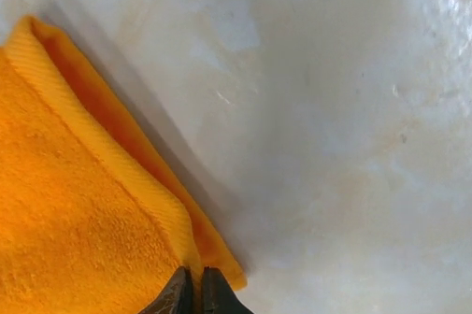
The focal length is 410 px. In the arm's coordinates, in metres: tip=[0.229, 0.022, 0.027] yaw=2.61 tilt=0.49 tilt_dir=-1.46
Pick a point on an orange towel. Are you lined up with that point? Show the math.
Orange towel: at (35, 225)
Where the gripper would land: (207, 261)
Offset right in the picture ≈ -0.076 m
Offset up in the picture ≈ 0.004 m
Picture right, in the arm's axes = (cos(yaw), sin(yaw)) = (cos(2.61), sin(2.61)) = (-0.862, 0.507)
Picture up, in the arm's axes = (-sin(yaw), cos(yaw)) = (-0.507, -0.862)
Move = offset right × picture right + offset up × picture up = -0.076 × (-0.862, 0.507) + 0.004 × (-0.507, -0.862) = (0.063, -0.042) m
Goal = tip + move = (0.229, 0.022) + (0.063, -0.042) = (0.292, -0.020) m
Distance to move = √(0.063² + (-0.042)²) = 0.076 m
Lined up (within 0.02 m)? 0.076 ≥ 0.02, so no
